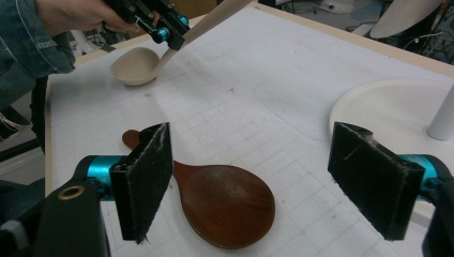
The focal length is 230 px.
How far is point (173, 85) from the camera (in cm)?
39.0
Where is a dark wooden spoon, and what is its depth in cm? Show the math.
Location: (226, 195)
Endpoints: (181, 203), (274, 210)
Span in the image = √((274 − 181)² + (210 − 203)²) = 93 px
True span ≈ 8.4 cm
Distance from the camera = focal length × true span / span in the image = 230 × 8.4 / 93 = 20.8 cm
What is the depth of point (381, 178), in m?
0.07
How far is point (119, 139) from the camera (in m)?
0.31
